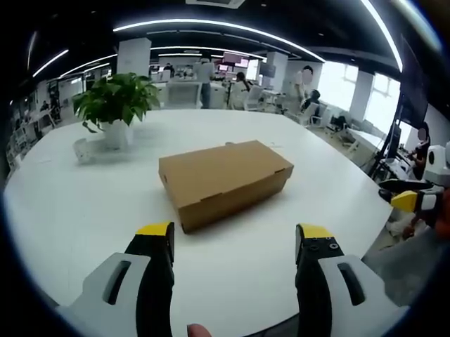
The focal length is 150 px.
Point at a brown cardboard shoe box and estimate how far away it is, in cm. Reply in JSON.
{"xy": [211, 184], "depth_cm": 27.2}
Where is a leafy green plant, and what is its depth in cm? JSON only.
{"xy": [124, 96], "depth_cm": 38.0}
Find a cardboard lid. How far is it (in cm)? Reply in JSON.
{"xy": [195, 175], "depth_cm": 28.5}
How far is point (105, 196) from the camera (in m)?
0.285
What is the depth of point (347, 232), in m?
0.287
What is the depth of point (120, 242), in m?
0.207
